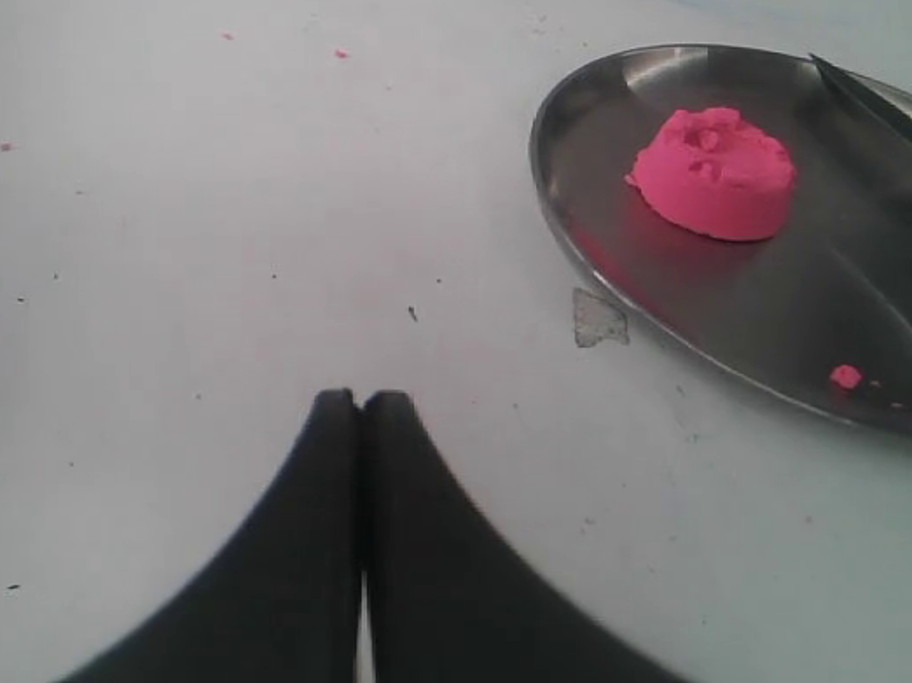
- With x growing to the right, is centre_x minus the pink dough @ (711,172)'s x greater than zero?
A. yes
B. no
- B. no
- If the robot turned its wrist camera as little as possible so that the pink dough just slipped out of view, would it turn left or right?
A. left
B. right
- A. left
